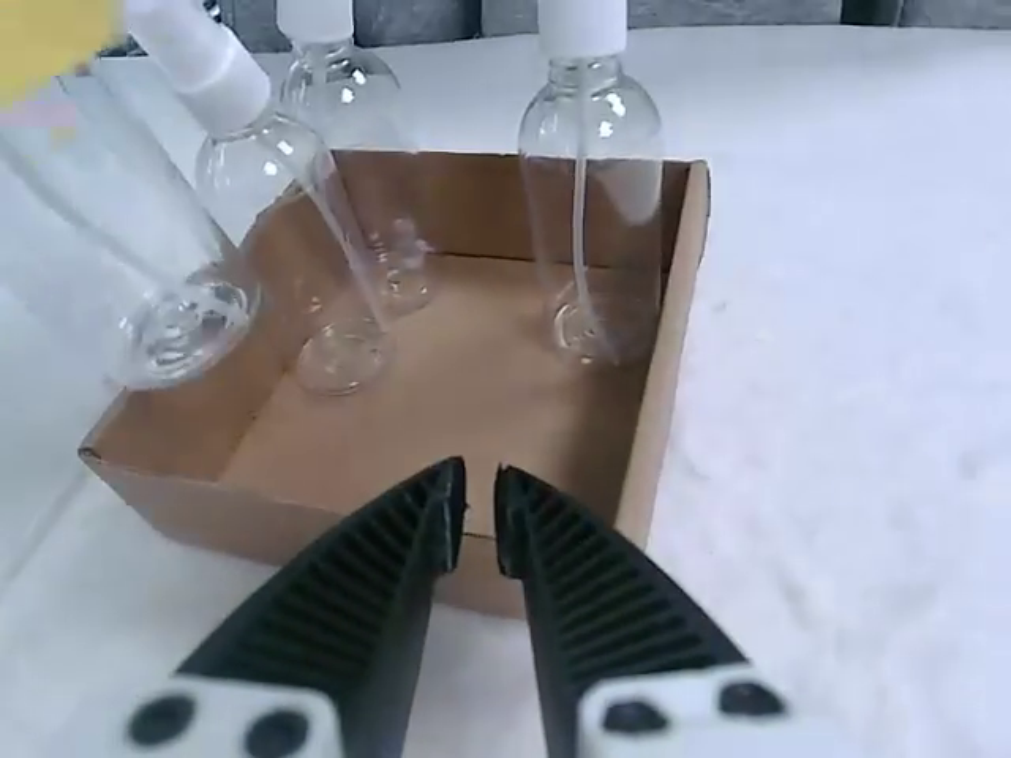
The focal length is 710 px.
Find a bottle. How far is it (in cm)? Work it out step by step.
Pixel: (591, 138)
Endpoints: (523, 182), (661, 182)
Size in the image = 661 - 523 = 138 px
Physical size ~ 4.0 cm
Depth = focal length * physical size / size in the image = 710 * 4.0 / 138 = 20.6 cm
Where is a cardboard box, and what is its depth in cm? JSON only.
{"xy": [240, 465], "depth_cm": 26.2}
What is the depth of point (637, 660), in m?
0.085
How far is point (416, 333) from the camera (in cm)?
29.3
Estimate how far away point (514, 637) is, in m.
0.209
